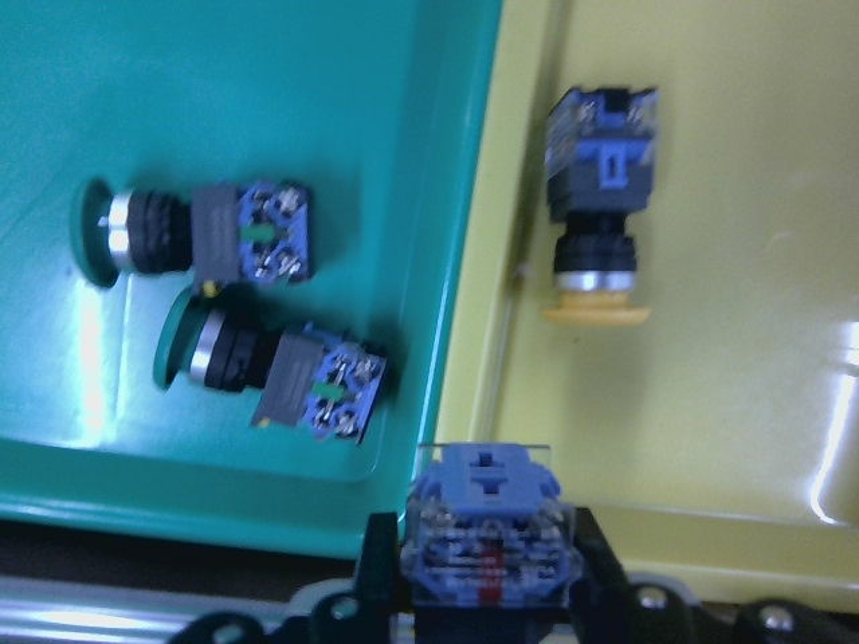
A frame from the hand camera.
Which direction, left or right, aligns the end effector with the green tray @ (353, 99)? left
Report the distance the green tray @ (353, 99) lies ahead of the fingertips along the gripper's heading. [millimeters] 86 mm
